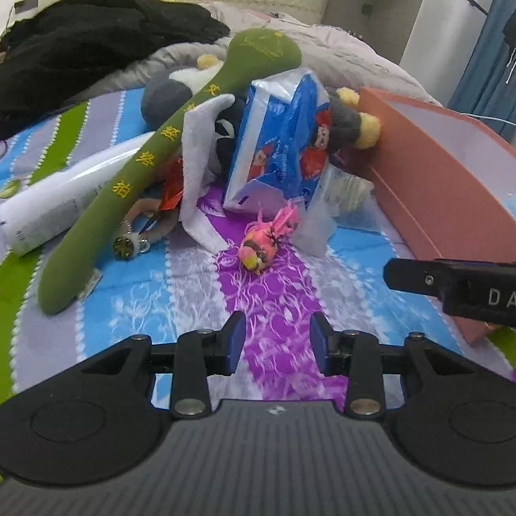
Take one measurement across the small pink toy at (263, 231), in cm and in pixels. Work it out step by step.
Real span ≈ 3.1 cm
Edges: (250, 222), (278, 242)
Span in the image = √((278 − 250)² + (242 − 222)²) = 34 px
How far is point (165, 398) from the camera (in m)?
0.168
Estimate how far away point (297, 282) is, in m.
0.252
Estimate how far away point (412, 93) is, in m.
0.728
